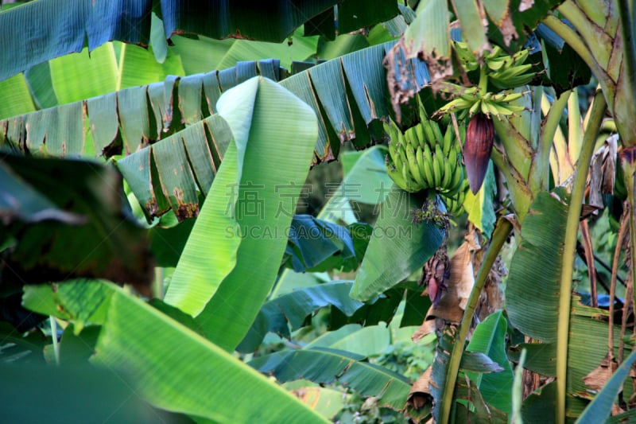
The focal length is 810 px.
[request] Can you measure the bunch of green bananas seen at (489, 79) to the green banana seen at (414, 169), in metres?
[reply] Roughly 0.440 m in a straight line.
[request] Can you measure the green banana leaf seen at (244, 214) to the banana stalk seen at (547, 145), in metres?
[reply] Roughly 1.288 m in a straight line.
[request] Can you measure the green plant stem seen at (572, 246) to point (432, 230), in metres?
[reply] Roughly 0.527 m in a straight line.
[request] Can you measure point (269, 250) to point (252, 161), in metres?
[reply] Roughly 0.262 m in a straight line.
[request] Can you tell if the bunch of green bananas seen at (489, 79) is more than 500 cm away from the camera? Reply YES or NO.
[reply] NO
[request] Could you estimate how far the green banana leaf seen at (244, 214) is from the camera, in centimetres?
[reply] That's 227.2 cm.
